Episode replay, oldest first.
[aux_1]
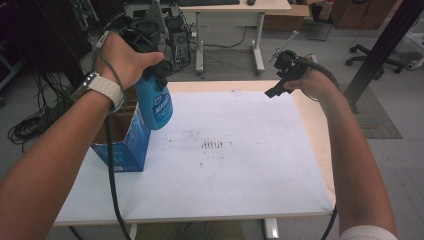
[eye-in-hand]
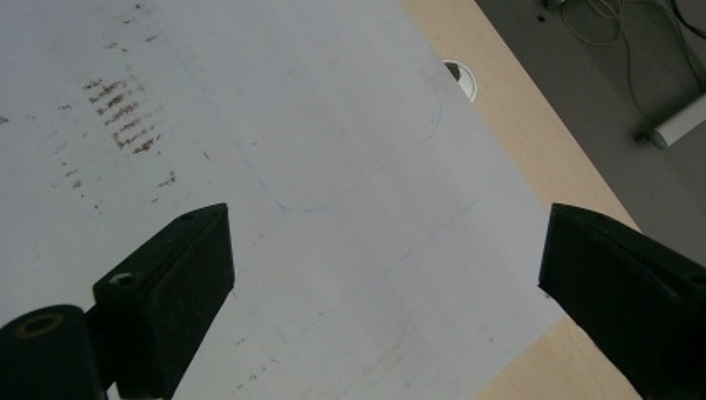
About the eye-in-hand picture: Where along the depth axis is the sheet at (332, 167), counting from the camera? 0.308 m
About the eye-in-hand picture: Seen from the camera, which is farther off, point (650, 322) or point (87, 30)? Point (87, 30)
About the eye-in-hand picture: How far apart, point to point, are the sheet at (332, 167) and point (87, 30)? 0.231 m
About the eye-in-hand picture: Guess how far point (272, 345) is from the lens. 0.276 m
